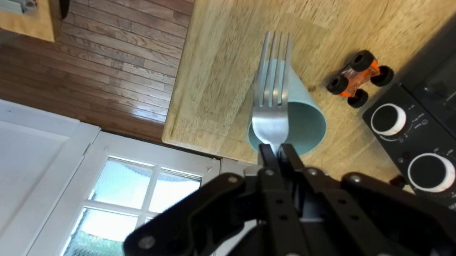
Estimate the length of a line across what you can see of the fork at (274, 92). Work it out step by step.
Actual size ≈ 2.5 cm
Opposite edges: (254, 92), (287, 93)
Apparent size = √((287 - 254)² + (93 - 92)²) = 33 px
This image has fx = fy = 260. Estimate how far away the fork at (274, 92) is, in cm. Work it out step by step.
Depth = focal length × actual size / apparent size = 260 × 2.5 / 33 = 19.7 cm
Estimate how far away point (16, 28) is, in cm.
40.0
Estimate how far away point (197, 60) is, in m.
0.384
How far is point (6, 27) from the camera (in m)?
0.397
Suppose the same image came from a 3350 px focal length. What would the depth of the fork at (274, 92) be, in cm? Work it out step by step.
Depth = focal length × actual size / apparent size = 3350 × 2.5 / 33 = 253.8 cm
